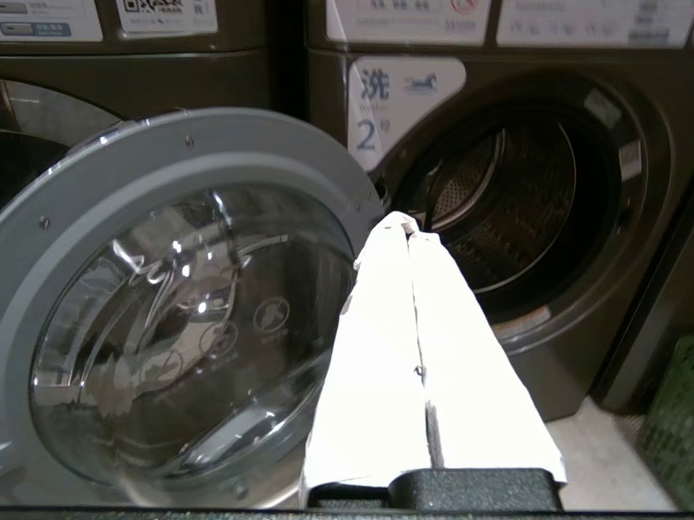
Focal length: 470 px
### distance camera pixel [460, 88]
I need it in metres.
It's 0.610 metres away.

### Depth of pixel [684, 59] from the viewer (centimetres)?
It's 64.8 centimetres away.

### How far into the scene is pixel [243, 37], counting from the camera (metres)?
Roughly 0.551 metres.

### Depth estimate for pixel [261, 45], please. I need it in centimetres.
Close to 56.6 centimetres.

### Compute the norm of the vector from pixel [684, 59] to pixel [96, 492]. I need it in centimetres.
Around 94.2 centimetres, point to point.

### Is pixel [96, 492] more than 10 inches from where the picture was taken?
yes

